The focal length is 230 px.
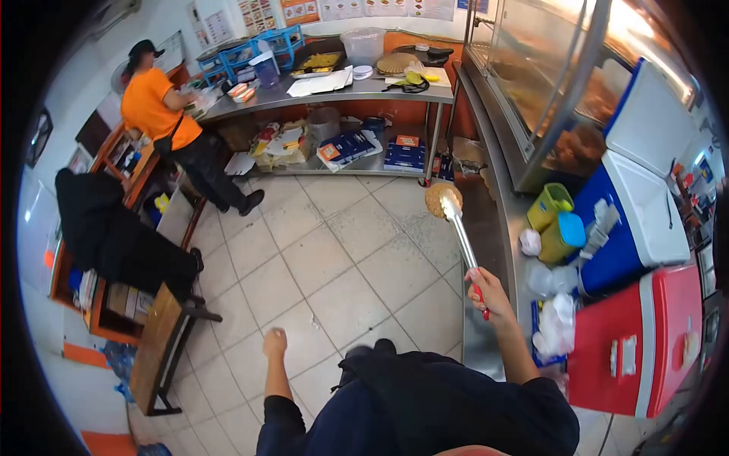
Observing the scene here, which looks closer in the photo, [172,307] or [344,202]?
[172,307]

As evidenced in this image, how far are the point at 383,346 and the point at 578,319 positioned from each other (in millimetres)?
1056

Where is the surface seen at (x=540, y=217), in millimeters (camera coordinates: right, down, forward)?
(511, -60, 594)

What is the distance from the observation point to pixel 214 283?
1.591 metres

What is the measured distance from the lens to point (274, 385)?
1.309ft

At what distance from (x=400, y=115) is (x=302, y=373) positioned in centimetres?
210.9

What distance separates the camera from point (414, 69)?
0.993 meters

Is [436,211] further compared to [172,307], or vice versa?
[172,307]

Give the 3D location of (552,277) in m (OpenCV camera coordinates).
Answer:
(0.526, 0.121, 0.544)

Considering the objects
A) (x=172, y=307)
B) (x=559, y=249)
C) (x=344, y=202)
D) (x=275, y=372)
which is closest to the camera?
(x=275, y=372)

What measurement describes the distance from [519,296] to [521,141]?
0.493 metres

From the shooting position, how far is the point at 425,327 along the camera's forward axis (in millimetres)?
1362

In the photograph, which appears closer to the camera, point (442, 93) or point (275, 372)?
point (275, 372)

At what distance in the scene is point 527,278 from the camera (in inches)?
22.69

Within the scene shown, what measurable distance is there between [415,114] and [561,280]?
1.755 m

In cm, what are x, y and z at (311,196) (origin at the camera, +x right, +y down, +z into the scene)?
(-53.2, -33.6, 185.3)

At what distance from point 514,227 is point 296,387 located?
55.98 inches

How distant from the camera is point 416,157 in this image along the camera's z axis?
163.4 cm

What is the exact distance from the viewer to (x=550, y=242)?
0.532m

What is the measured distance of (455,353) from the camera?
1184 millimetres

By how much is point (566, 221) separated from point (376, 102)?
191.1cm

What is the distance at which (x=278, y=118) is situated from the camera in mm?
1800

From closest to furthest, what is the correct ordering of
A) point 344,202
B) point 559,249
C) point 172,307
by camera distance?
point 559,249 < point 172,307 < point 344,202
